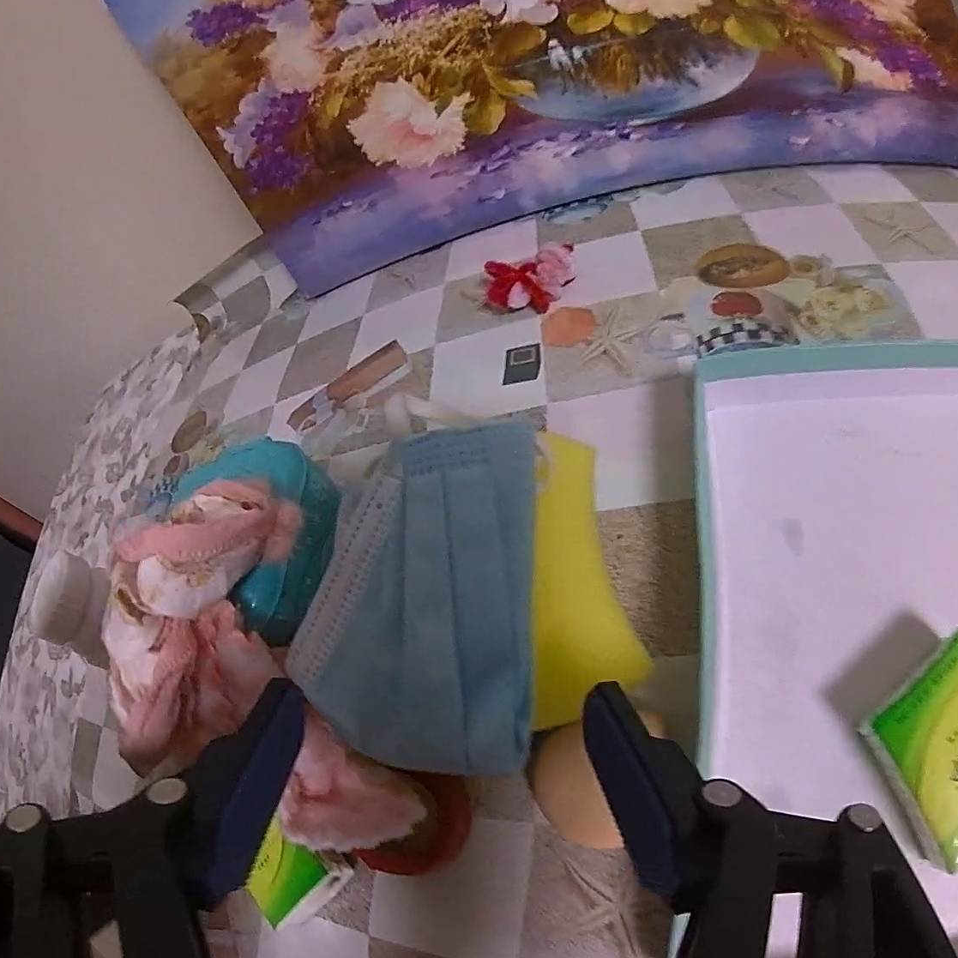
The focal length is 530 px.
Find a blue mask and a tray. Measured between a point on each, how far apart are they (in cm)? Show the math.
Blue mask: at (412, 649), depth ~ 12.8 cm
Tray: at (888, 495), depth ~ 14.4 cm
Offset in the image plane ~ 18.2 cm
Depth offset = 14.4 - 12.8 = 1.6 cm
Total distance = sqrt(offset in the image plane**2 + depth offset**2) = sqrt(18.2**2 + 1.6**2) = 18.3 cm
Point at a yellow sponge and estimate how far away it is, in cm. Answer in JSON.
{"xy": [583, 638], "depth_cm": 14.6}
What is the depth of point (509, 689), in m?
0.123
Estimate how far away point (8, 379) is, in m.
0.677
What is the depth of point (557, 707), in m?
0.148
